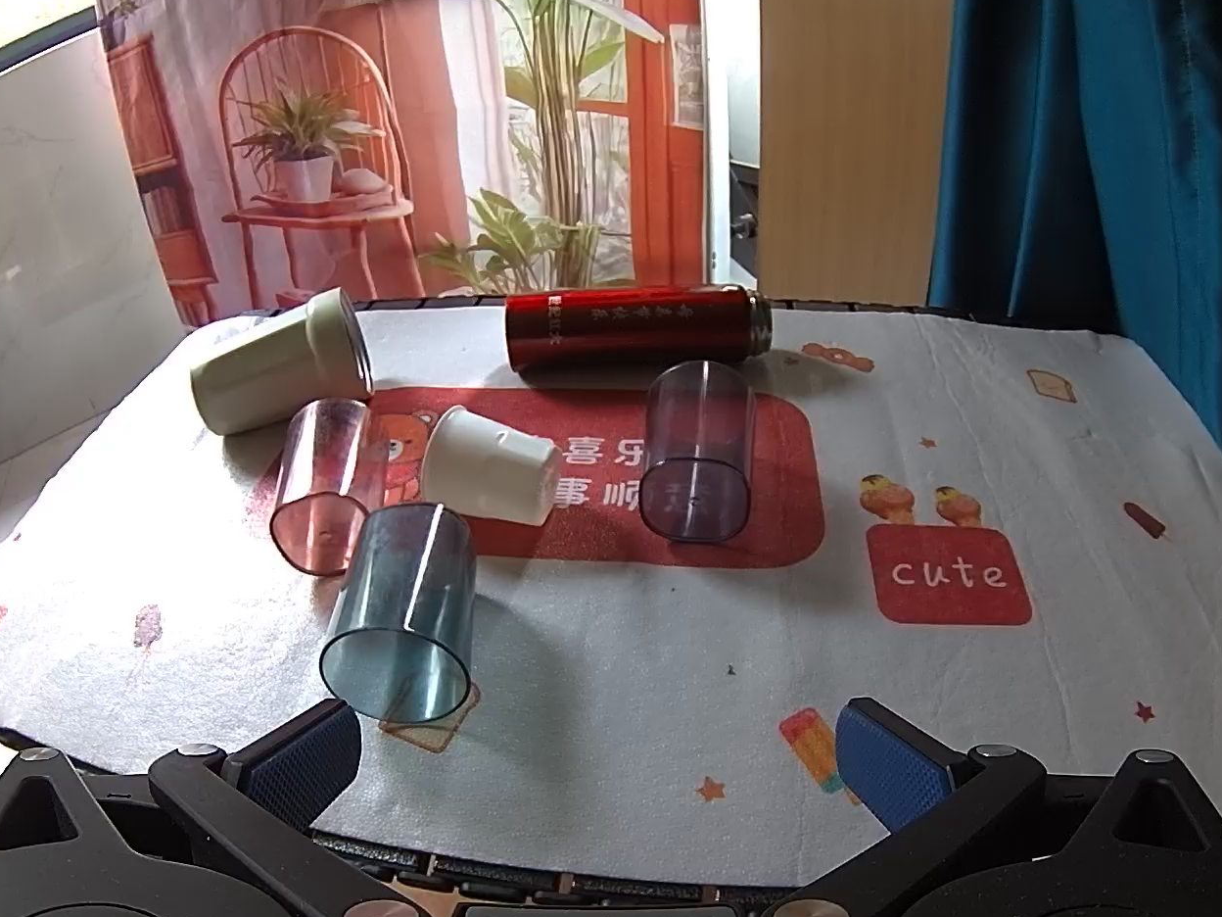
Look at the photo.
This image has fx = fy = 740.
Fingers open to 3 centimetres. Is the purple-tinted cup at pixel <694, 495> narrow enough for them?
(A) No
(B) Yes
A
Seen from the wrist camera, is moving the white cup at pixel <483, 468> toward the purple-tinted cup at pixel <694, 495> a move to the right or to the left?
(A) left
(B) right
B
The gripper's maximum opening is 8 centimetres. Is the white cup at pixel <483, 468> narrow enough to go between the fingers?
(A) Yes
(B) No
A
